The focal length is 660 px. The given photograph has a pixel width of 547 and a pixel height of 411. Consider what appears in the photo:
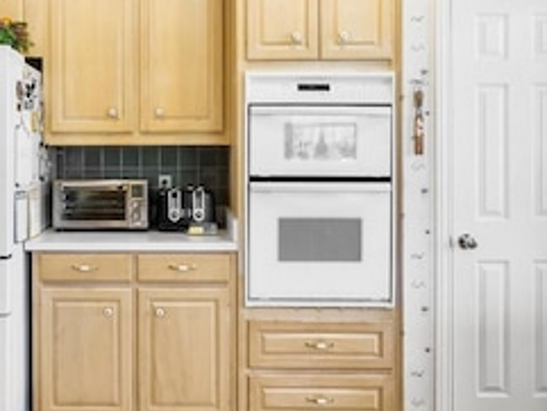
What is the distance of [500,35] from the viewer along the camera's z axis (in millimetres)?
3069

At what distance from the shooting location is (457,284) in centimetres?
314

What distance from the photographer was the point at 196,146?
3717 mm

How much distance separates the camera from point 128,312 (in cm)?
308

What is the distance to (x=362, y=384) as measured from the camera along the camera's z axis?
3183 mm

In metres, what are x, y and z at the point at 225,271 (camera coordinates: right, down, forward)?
(-0.24, 0.30, 3.11)

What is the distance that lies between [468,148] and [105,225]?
5.89 feet

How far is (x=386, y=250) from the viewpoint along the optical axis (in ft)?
10.2

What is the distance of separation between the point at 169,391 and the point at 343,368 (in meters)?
0.81

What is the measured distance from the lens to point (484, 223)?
10.3ft

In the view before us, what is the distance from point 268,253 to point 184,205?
29.1 inches

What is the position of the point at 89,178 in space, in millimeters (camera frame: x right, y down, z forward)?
(-1055, -158, 3656)

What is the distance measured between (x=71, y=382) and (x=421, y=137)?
6.40ft

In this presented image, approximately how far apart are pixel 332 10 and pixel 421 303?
138 cm

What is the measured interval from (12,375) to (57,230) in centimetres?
84

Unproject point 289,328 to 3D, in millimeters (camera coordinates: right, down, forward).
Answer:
(50, 551, 3133)

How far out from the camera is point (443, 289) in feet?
10.3

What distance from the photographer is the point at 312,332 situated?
10.3ft
